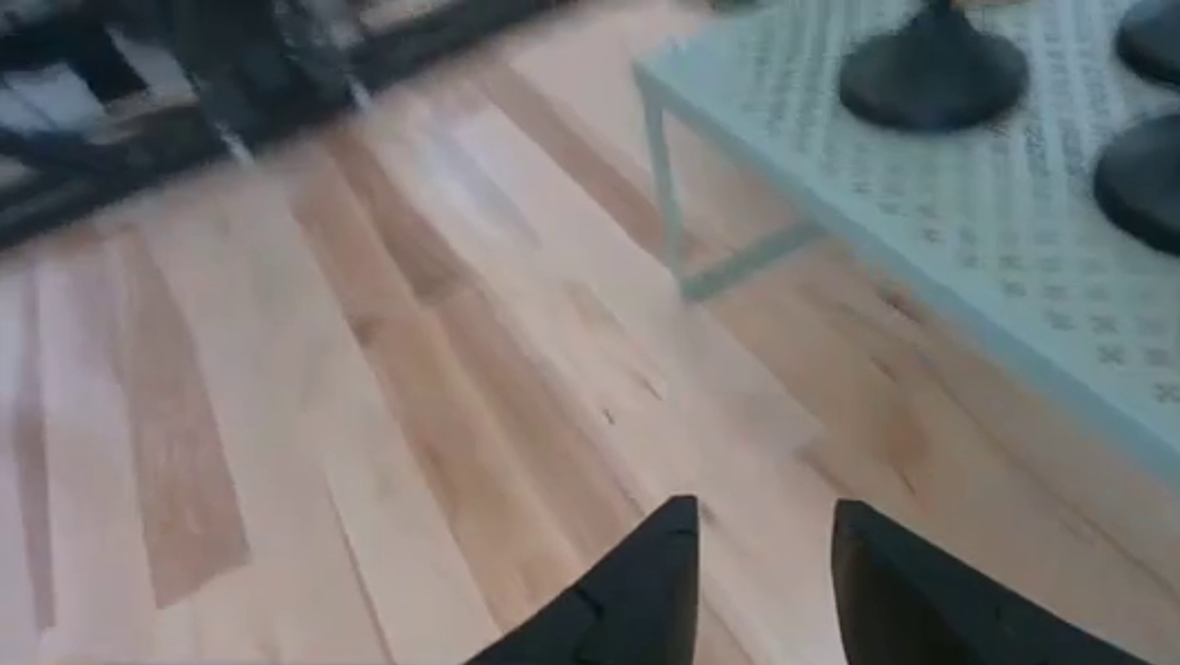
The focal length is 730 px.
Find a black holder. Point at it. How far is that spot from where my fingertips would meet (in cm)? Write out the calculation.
Where the fingertips would meet: at (767, 527), depth ≈ 10.9 cm
Black holder: at (936, 74), depth ≈ 24.9 cm
Forward = object depth - fingertip depth = 24.9 - 10.9 = 14.0 cm
Right of the fingertips ≈ 7.2 cm
Down from the fingertips ≈ -13.2 cm
Total distance = sqrt(forward^2 + right^2 + down^2) = sqrt(14.0^2 + 7.2^2 + (-13.2)^2) = 20.5 cm
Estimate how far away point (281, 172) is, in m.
0.561
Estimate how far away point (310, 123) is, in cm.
59.9
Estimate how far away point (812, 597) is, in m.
0.293
